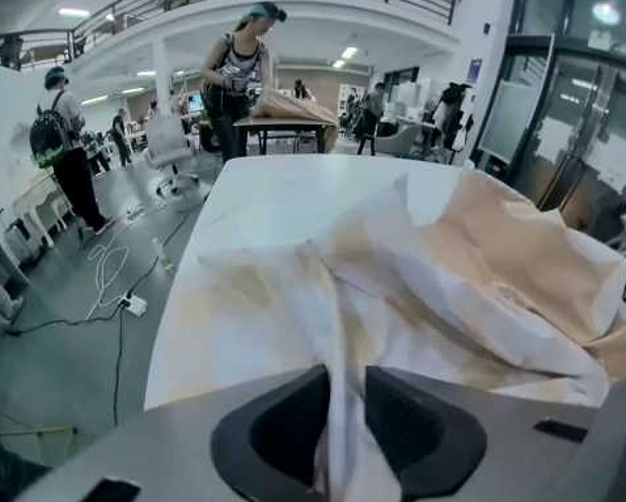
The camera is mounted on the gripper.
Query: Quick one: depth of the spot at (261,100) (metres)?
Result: 1.16 m.
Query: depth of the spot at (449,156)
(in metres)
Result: 2.73 m.
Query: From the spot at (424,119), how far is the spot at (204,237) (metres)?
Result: 4.07 m.
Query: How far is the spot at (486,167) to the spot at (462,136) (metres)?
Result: 0.82 m.
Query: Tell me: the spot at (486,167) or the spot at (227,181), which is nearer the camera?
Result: The spot at (227,181).
